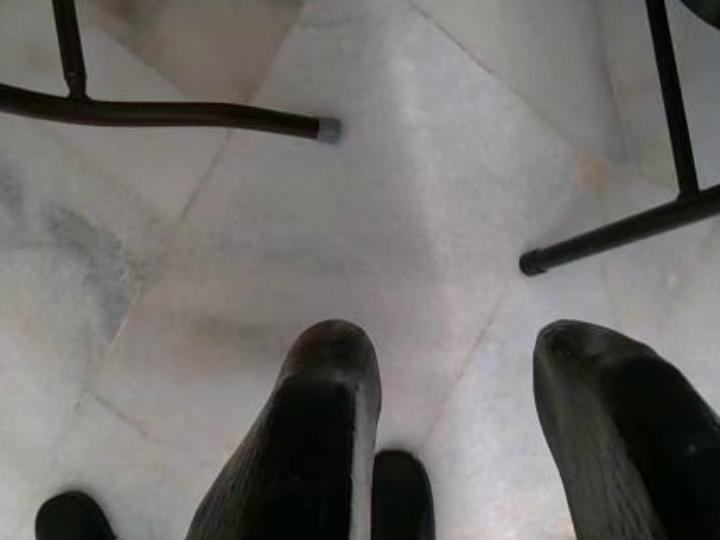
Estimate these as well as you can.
The image puts the floor seen at (x=353, y=208) at a depth of 27.3 inches.
The spot at (x=592, y=157) has a depth from the camera of 26.7 inches.
The spot at (x=398, y=178) appears at a camera distance of 27.4 inches.
Judging by eye, the spot at (x=599, y=275) is 26.0 inches from the camera.
The floor seen at (x=353, y=208) and the spot at (x=592, y=157) sit about 9.6 inches from each other.
